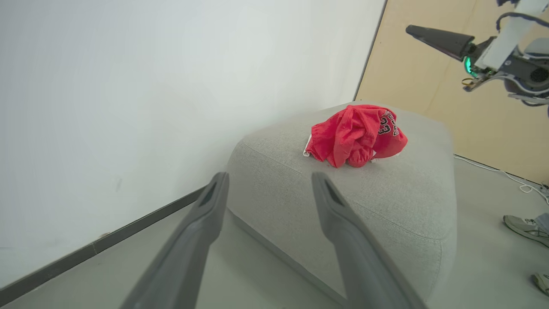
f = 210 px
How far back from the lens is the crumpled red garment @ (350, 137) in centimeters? 40.9 cm
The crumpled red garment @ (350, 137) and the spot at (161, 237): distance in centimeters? 63.6 cm
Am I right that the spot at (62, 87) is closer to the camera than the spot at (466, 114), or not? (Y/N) Y
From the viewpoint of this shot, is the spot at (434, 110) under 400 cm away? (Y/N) Y
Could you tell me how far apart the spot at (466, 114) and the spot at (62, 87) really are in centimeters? 212.8 cm
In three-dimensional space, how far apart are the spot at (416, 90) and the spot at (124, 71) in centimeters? 186.9 cm
